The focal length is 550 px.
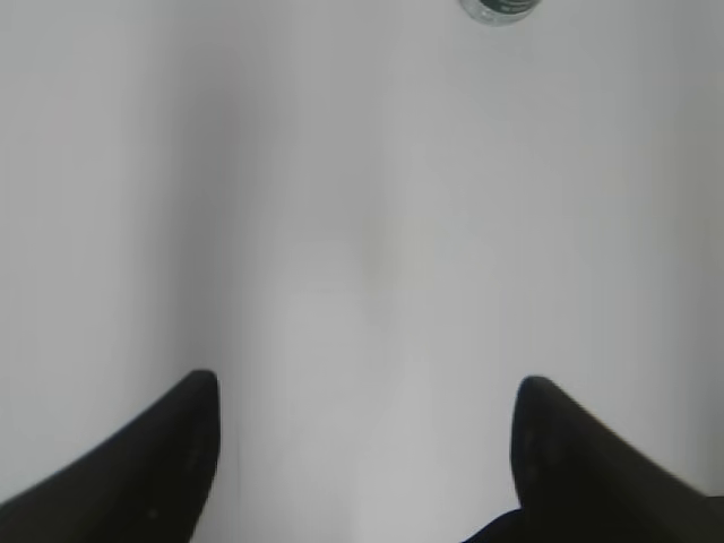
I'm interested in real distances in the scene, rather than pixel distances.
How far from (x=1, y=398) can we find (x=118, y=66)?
0.240m

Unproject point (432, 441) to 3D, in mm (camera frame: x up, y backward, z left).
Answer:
(-130, -383, -48)

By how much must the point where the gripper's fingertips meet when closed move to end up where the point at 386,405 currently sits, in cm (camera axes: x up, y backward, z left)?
(-7.3, -26.3, -1.4)

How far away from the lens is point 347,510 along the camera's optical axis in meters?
0.377

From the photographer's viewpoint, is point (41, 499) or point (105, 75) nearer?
point (41, 499)

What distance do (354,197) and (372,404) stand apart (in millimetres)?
145

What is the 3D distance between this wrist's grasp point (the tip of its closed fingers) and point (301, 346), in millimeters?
270

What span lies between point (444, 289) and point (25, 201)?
295 millimetres

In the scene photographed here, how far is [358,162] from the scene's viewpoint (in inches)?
15.63

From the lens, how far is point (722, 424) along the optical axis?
1.282 feet

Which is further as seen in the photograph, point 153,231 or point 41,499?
point 153,231

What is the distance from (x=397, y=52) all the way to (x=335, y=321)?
0.652ft

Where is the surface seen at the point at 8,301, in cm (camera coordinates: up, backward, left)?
(-3.3, -38.0, 23.9)

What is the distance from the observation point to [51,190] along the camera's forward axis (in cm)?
38.7

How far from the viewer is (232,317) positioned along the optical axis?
385 millimetres

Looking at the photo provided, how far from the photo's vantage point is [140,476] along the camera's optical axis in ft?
0.264

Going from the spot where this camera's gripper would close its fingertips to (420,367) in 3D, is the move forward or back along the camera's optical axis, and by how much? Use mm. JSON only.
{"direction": "forward", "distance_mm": 266}

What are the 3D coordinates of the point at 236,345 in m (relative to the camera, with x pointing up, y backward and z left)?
(-0.064, -0.384, 0.086)

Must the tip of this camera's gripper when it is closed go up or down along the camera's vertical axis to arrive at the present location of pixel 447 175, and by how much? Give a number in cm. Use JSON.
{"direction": "up", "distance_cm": 8.7}

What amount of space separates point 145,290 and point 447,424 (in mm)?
227

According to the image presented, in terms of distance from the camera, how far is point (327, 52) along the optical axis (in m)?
0.402

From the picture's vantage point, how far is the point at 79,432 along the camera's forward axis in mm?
375

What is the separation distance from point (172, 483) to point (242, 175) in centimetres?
31.9

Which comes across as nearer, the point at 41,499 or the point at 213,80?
the point at 41,499

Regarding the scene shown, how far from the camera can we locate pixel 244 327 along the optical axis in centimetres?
38.5
